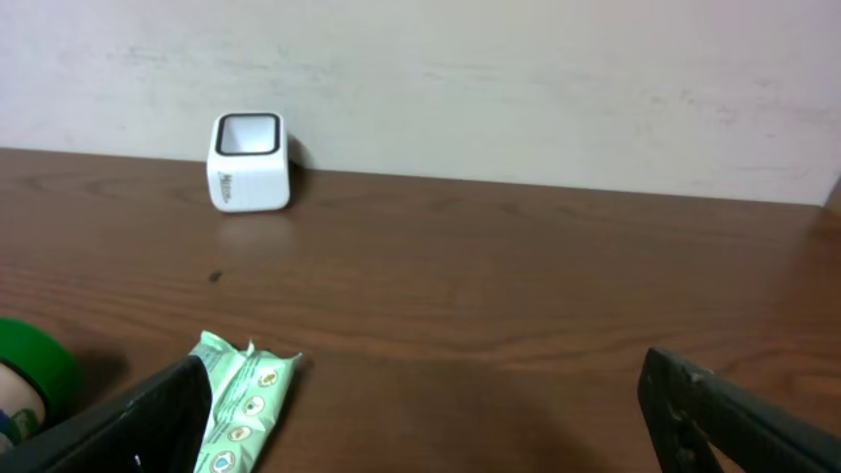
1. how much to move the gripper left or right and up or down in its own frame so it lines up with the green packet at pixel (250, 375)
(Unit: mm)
Go 106 millimetres left and 121 millimetres down.
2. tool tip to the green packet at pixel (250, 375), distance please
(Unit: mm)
Close to 209 millimetres.
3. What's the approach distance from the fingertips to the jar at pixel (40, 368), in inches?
Around 4.4 inches forward.
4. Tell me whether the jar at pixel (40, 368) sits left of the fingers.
Yes.
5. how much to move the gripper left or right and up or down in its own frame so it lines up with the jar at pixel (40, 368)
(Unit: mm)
Move 213 millimetres left and 97 millimetres down.
